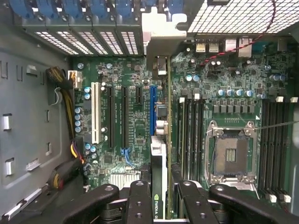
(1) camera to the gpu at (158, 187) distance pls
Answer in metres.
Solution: approximately 0.130 metres
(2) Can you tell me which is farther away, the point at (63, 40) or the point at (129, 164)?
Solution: the point at (129, 164)
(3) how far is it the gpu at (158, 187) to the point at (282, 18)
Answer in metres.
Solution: approximately 0.202 metres
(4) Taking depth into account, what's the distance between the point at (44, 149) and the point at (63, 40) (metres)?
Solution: approximately 0.121 metres
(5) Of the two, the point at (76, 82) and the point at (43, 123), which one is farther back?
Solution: the point at (76, 82)
